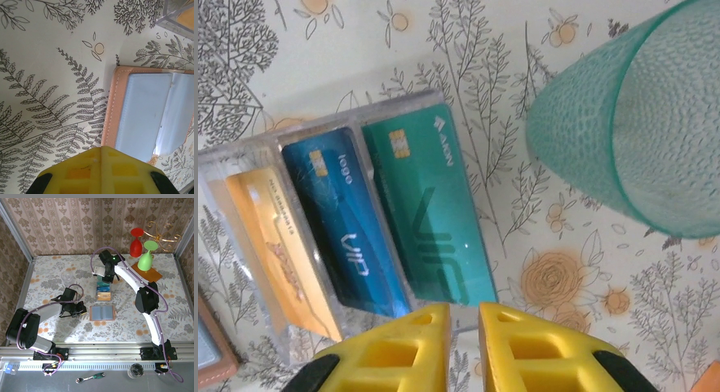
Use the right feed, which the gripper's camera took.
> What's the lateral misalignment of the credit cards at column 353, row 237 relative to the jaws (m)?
Left: 0.048 meters.
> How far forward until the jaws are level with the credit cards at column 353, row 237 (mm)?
Around 50 millimeters.
